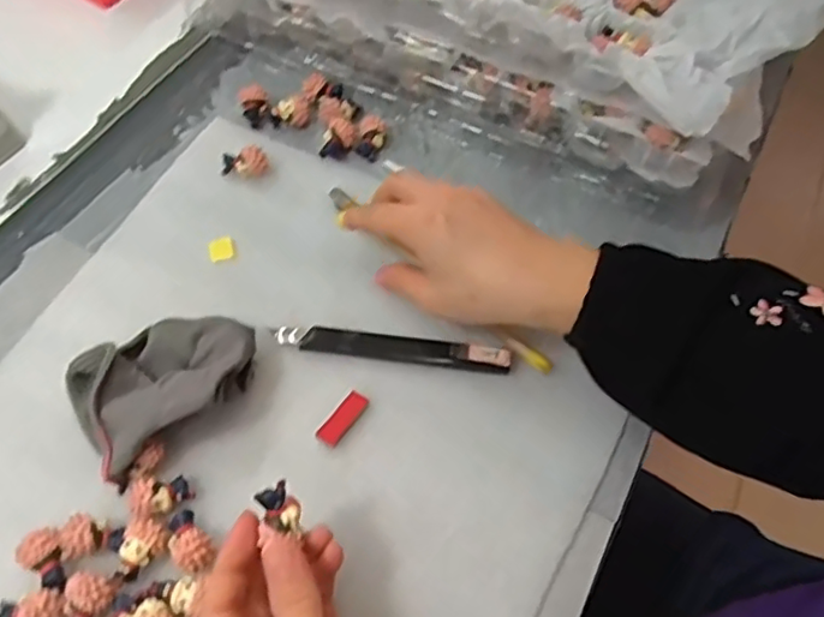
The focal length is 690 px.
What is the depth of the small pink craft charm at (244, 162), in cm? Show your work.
Edge pixels: (222, 160), (268, 160)
Physical span across the view ≈ 3.1 cm
Apparent span = 268 - 222 = 46 px
Depth = focal length * physical span / apparent span = 690 * 3.1 / 46 = 46.5 cm
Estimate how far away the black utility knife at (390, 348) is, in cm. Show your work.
Edge pixels: (271, 333), (511, 361)
Physical span across the view ≈ 14.0 cm
Apparent span = sqrt((511 - 271)^2 + (361 - 333)^2) = 242 px
Depth = focal length * physical span / apparent span = 690 * 14.0 / 242 = 39.9 cm
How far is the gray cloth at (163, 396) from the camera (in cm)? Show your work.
Edge pixels: (96, 452), (251, 326)
Physical span across the view ≈ 10.7 cm
Apparent span = sqrt((251 - 96)^2 + (452 - 326)^2) = 200 px
Depth = focal length * physical span / apparent span = 690 * 10.7 / 200 = 36.9 cm
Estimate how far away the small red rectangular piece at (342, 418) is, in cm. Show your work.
Edge pixels: (362, 394), (322, 443)
Physical span across the view ≈ 3.4 cm
Apparent span = sqrt((362 - 322)^2 + (443 - 394)^2) = 63 px
Depth = focal length * physical span / apparent span = 690 * 3.4 / 63 = 37.2 cm
